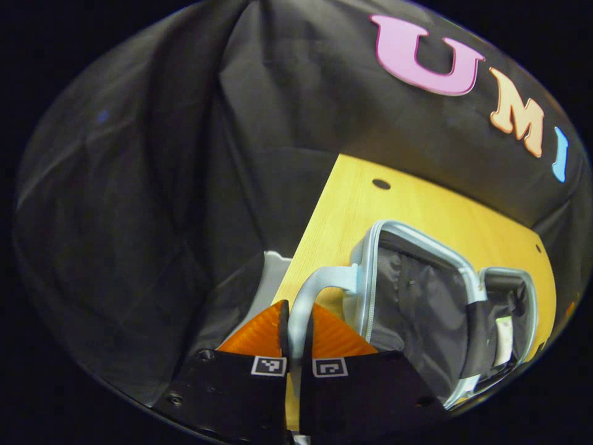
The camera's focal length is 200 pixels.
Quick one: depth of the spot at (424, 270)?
257 mm

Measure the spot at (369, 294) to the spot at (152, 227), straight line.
447 mm

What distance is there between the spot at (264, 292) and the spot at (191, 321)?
414 mm

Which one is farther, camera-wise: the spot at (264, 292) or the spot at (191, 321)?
the spot at (264, 292)

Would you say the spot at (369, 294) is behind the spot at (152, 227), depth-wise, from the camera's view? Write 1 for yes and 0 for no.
0

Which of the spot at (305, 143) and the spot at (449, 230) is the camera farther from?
the spot at (305, 143)

